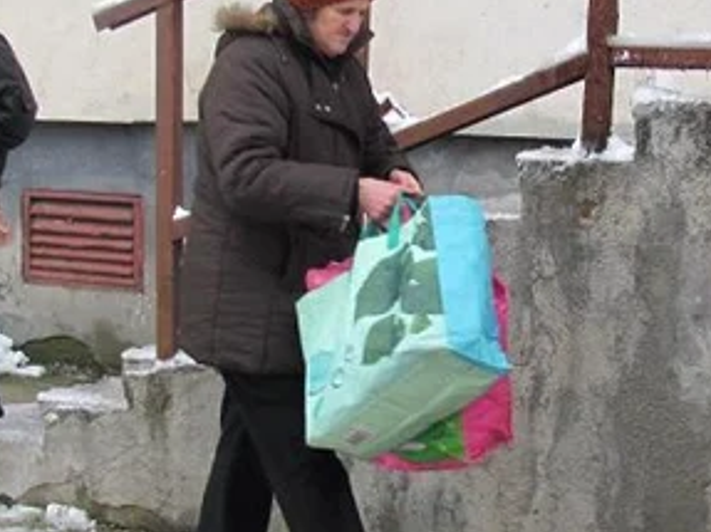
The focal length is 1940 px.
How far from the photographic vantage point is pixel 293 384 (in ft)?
14.1

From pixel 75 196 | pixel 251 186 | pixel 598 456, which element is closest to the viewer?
pixel 251 186

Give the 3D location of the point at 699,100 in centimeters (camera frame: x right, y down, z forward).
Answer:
(82, -40, 458)

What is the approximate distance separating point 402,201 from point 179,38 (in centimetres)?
153

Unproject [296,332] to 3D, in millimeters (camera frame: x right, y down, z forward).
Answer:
(-129, 146, 4250)

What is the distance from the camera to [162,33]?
5.30 meters

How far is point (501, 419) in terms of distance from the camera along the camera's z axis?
4.15 metres

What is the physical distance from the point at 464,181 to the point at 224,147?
110 inches

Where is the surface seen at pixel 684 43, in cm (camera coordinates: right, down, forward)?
(80, -54, 468)

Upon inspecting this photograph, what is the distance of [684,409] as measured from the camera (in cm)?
469

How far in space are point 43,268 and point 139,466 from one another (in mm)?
2598

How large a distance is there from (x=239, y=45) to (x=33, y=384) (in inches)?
138

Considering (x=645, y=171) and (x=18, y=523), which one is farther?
(x=18, y=523)

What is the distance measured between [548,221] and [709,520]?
2.74 feet

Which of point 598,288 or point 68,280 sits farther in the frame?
point 68,280

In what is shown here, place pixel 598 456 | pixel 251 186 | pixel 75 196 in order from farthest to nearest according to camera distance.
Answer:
1. pixel 75 196
2. pixel 598 456
3. pixel 251 186

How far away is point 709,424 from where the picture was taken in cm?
467

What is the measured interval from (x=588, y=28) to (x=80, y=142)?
343 centimetres

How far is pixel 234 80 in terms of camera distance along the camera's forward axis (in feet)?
13.7

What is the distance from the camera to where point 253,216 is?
13.6 ft

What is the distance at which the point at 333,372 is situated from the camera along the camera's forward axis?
3.96 metres

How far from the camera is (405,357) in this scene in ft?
12.5
